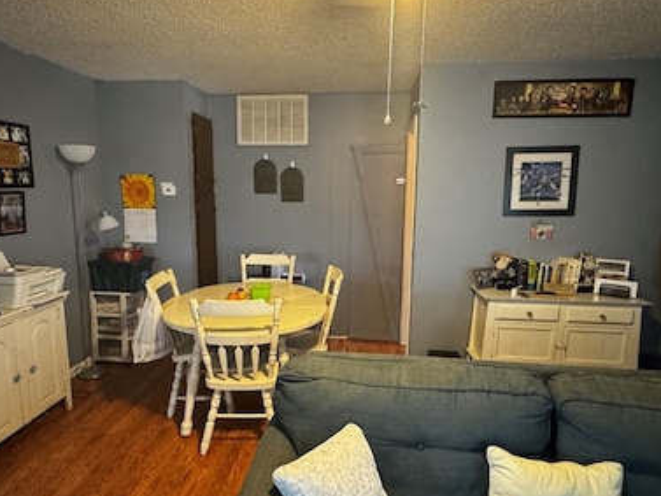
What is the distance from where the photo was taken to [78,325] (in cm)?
348

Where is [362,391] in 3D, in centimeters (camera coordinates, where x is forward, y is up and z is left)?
(149, -48, -10)

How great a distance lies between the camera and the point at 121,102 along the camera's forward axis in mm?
3721

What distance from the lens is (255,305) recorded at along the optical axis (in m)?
2.46

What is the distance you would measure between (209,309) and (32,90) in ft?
6.72

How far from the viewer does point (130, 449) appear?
2453 mm

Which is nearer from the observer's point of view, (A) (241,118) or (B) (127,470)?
(B) (127,470)

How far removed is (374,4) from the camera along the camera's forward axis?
85.2 inches

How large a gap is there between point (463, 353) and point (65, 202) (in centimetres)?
323

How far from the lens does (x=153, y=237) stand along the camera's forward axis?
3.84 metres

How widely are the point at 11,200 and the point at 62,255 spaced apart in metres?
0.61

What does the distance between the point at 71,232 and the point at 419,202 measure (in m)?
2.67

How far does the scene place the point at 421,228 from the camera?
331 cm

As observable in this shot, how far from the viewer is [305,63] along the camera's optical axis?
10.6ft

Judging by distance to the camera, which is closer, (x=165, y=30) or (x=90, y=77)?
(x=165, y=30)

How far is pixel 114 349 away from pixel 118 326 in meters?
0.22

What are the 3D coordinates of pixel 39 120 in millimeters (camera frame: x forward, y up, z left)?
(3085, 891, 2042)

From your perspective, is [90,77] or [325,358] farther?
[90,77]

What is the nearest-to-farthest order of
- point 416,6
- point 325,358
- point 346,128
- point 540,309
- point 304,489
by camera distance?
point 304,489 < point 325,358 < point 416,6 < point 540,309 < point 346,128

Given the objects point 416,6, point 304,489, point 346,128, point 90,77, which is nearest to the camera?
point 304,489

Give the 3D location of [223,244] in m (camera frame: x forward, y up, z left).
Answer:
(4.50, 0.03, 1.09)

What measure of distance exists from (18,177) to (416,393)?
290 cm

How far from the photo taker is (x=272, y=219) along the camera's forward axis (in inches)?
174
